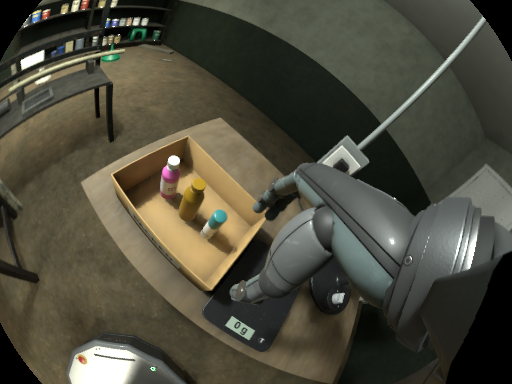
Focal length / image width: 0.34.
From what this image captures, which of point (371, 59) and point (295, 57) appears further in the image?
point (295, 57)

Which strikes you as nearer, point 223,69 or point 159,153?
point 159,153

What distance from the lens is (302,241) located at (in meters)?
0.084

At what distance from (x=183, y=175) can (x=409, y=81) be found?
2.504m

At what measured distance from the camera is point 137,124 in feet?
3.917

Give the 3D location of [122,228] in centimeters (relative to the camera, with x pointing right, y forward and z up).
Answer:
(-26.0, 26.2, -7.1)

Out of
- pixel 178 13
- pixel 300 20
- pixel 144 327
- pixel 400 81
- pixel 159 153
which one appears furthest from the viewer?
pixel 178 13

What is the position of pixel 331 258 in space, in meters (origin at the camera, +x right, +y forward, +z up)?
(0.041, 0.083, -0.036)

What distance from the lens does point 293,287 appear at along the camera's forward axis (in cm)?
9.5

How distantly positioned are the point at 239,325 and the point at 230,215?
0.249 metres

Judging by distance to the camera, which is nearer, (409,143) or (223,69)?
(409,143)

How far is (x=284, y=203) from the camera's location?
0.220 meters

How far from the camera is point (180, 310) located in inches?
9.57

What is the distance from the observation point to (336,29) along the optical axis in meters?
1.279

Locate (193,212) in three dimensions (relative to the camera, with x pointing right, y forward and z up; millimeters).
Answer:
(-118, 311, -39)

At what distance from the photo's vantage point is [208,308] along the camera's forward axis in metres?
0.257

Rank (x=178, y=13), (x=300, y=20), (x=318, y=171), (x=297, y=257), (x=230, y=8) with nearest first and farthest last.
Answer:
(x=297, y=257)
(x=318, y=171)
(x=300, y=20)
(x=230, y=8)
(x=178, y=13)

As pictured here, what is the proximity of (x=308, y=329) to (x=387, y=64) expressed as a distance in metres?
2.508

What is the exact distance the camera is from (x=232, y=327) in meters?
0.254

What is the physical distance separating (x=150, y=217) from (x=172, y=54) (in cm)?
358.5

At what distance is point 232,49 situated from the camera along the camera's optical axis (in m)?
2.032

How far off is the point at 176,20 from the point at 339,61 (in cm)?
325.5

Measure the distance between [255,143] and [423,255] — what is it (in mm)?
1936
